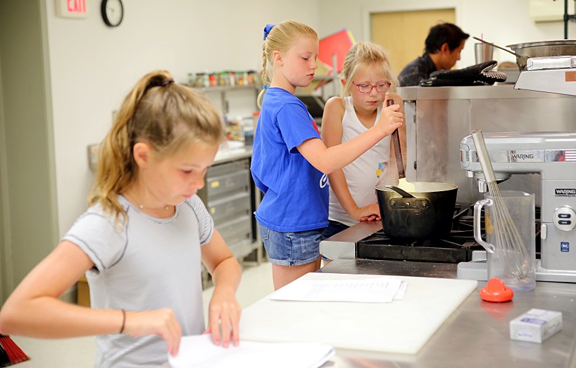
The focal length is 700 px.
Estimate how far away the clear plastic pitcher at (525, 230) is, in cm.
156.0
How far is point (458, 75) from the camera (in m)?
2.367
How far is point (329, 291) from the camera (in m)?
1.548
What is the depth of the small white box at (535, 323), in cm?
123.6
